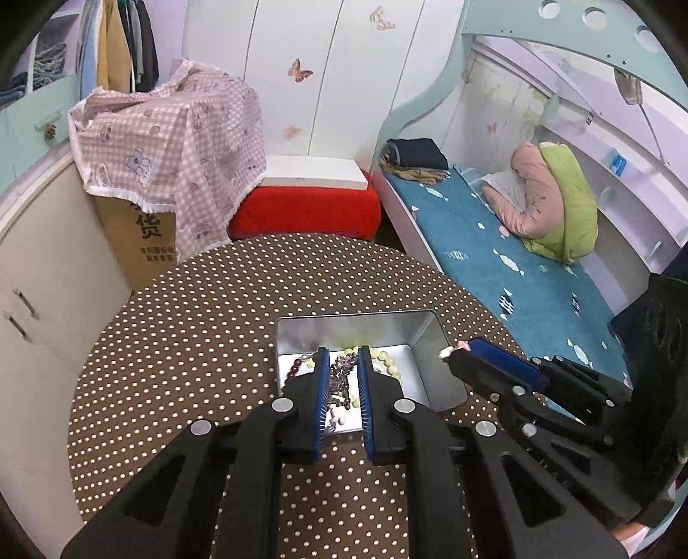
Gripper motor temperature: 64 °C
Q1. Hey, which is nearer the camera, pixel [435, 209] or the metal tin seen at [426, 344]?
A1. the metal tin seen at [426, 344]

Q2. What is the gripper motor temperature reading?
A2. 64 °C

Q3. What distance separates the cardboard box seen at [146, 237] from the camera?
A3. 74.7 cm

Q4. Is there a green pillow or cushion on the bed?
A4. Yes, there is a green one on the bed.

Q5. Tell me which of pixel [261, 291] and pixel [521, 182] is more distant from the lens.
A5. pixel [521, 182]

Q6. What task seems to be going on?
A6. Picking up beaded jewelry from a tray

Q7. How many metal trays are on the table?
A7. One

